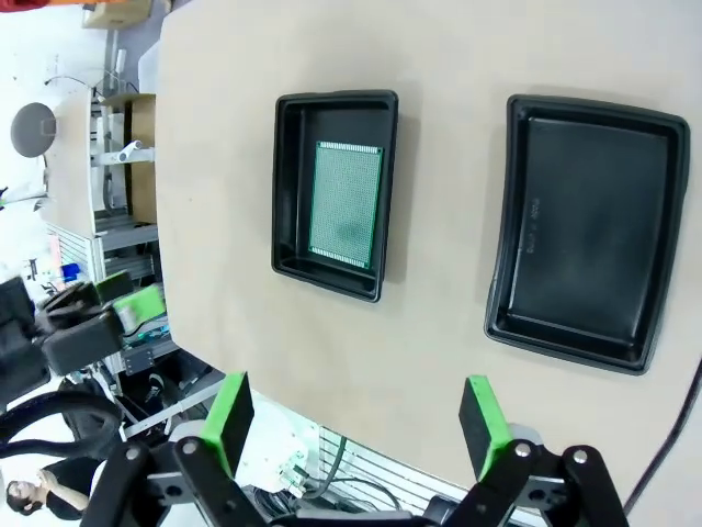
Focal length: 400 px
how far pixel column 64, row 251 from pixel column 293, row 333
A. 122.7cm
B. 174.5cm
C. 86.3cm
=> B
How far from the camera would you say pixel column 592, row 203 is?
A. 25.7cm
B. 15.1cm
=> A
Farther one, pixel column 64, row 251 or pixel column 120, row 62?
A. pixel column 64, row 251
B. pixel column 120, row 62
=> B
